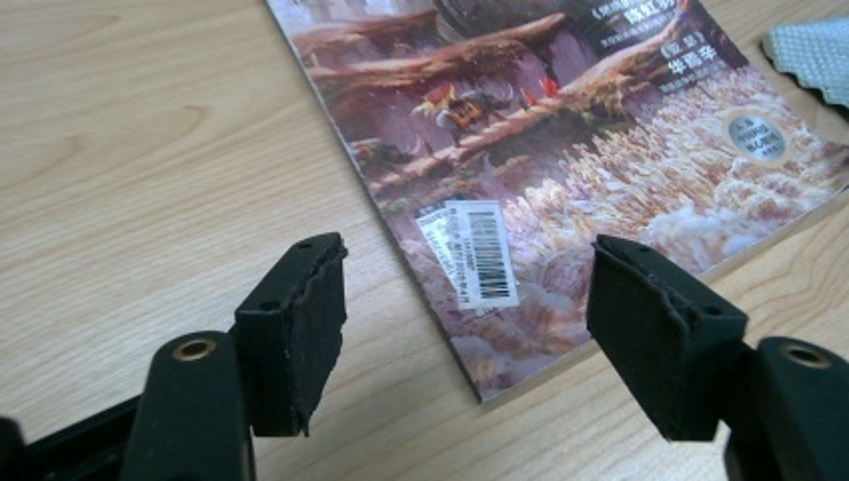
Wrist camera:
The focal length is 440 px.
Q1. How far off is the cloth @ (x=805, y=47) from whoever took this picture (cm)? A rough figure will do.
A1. Roughly 22 centimetres from the viewpoint.

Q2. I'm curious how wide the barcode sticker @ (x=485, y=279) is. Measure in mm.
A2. Just about 19 millimetres.

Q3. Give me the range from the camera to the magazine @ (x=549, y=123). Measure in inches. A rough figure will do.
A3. It's about 7 inches away.

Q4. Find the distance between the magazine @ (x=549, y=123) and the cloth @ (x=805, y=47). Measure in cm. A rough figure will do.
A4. That's roughly 16 centimetres.

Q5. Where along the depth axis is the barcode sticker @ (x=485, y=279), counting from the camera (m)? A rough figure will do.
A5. 0.14 metres, roughly.

